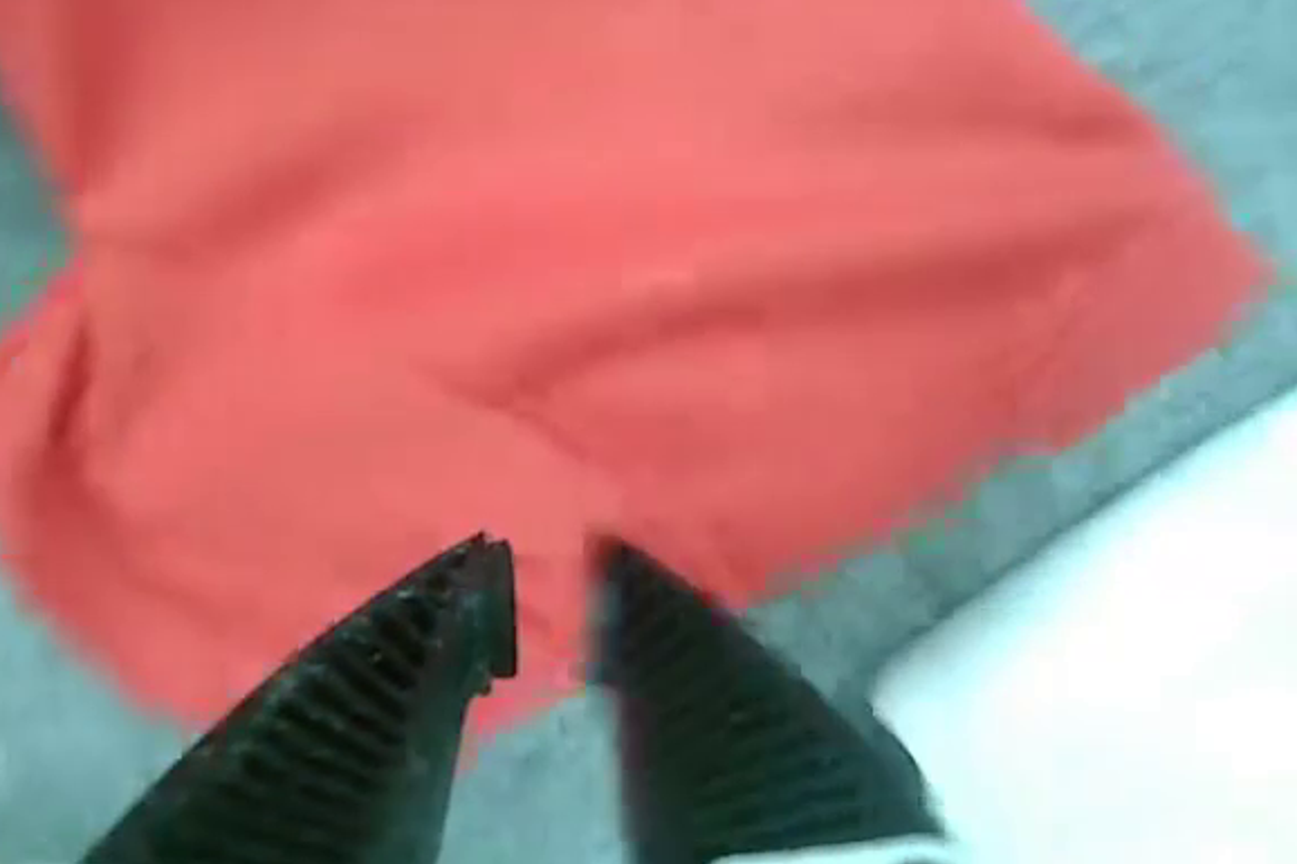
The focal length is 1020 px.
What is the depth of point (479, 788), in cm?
22.1
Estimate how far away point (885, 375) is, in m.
0.212
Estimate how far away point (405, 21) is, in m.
0.177
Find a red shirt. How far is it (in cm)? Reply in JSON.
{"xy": [544, 223], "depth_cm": 19.1}
